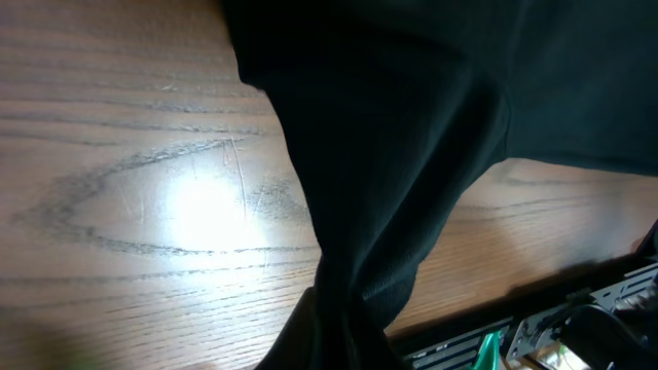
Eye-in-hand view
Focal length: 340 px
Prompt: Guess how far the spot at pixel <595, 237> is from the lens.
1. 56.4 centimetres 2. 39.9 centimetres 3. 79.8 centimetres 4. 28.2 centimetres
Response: 2.

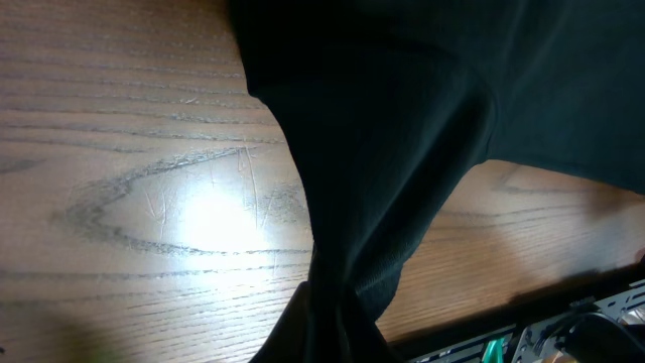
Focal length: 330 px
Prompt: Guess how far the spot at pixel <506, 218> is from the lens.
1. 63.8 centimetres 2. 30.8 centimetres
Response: 2.

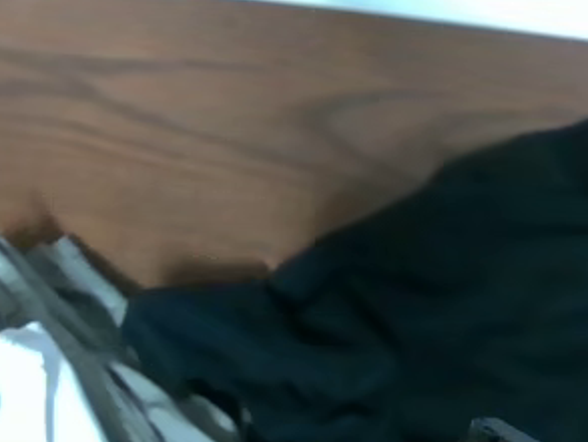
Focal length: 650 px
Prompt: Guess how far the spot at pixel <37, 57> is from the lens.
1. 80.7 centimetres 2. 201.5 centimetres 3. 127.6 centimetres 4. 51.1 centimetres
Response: 4.

